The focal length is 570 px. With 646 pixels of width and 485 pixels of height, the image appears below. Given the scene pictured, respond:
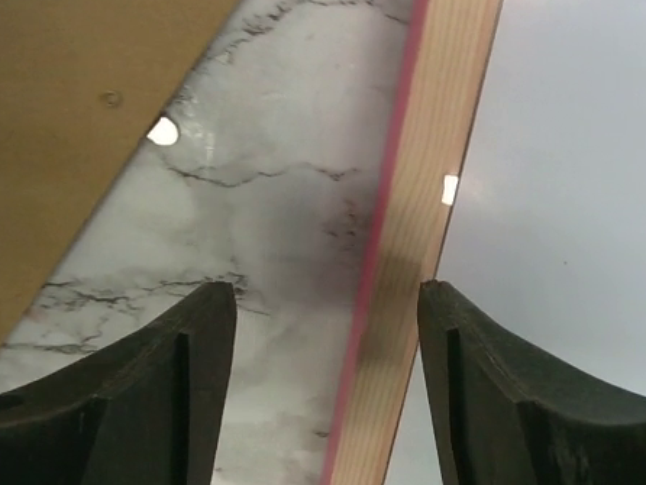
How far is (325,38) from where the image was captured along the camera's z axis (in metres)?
0.152

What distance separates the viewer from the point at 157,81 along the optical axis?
15.3 cm

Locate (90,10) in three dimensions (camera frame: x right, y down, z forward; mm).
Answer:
(-60, -60, 147)

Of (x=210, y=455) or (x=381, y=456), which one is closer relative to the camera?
(x=210, y=455)

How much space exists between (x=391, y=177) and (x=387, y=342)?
5.1 cm

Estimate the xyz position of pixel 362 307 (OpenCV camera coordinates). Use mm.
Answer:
(12, 19, 167)

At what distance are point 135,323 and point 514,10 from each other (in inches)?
5.85

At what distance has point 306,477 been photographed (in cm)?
21.6

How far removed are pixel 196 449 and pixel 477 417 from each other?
0.186 feet

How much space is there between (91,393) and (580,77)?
0.146 meters

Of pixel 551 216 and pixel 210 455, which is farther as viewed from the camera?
pixel 551 216

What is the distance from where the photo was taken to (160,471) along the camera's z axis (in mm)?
94

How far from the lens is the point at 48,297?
0.183 meters

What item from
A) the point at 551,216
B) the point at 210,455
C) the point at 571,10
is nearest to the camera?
the point at 210,455

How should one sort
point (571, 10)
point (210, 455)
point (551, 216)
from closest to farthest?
point (210, 455), point (571, 10), point (551, 216)

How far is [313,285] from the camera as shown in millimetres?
183

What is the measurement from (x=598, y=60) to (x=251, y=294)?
125 mm

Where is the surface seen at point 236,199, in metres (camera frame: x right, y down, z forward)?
(-0.025, -0.013, 0.171)

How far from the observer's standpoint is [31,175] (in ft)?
0.540

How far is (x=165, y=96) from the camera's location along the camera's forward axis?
6.07 inches

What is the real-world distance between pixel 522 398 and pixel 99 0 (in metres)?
0.139

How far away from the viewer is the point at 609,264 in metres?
0.181

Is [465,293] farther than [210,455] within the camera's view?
Yes
